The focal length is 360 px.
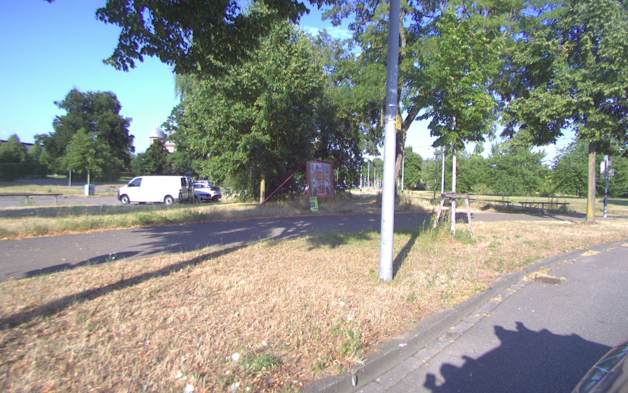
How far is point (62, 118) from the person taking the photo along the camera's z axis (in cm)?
6210

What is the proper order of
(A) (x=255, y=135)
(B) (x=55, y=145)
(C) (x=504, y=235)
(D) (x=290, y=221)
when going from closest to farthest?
(C) (x=504, y=235)
(D) (x=290, y=221)
(A) (x=255, y=135)
(B) (x=55, y=145)

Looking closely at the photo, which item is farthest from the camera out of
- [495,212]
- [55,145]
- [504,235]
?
[55,145]

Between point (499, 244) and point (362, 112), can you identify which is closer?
point (499, 244)

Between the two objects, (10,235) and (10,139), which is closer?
(10,235)

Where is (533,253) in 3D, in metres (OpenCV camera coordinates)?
(4.66, 1.16, 7.77)

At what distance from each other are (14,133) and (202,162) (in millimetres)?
87665

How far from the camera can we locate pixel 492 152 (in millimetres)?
63332

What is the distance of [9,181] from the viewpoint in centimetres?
3698

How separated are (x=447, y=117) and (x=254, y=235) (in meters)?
5.61

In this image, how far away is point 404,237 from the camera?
9.40 metres

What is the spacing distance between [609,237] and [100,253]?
513 inches

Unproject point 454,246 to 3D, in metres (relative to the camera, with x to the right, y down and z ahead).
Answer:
(3.22, 1.10, 8.37)

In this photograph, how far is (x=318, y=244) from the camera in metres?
8.22

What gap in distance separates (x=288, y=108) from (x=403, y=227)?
6.15 metres

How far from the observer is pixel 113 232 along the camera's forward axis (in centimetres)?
899

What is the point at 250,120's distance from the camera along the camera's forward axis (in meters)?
17.5

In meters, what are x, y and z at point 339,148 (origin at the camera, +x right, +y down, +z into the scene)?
(2.15, -3.97, 30.75)

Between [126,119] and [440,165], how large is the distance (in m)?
57.3

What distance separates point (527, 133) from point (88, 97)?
71.3 m

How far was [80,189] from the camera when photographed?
114ft

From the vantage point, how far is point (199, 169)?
16.5 metres

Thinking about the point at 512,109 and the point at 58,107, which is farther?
the point at 58,107
